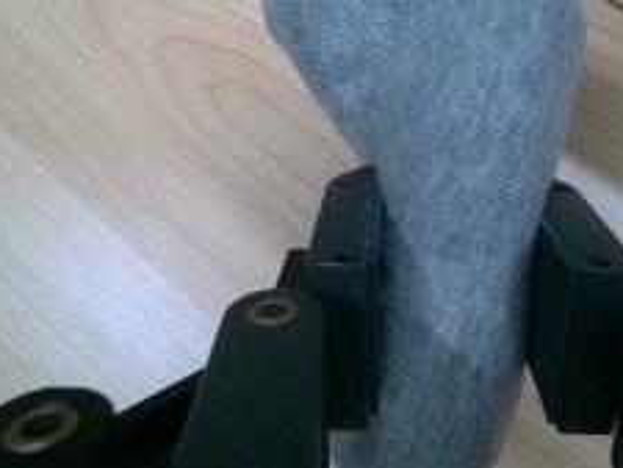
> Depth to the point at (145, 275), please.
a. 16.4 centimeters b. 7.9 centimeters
a. 16.4 centimeters
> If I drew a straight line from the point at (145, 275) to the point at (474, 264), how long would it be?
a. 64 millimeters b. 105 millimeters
b. 105 millimeters
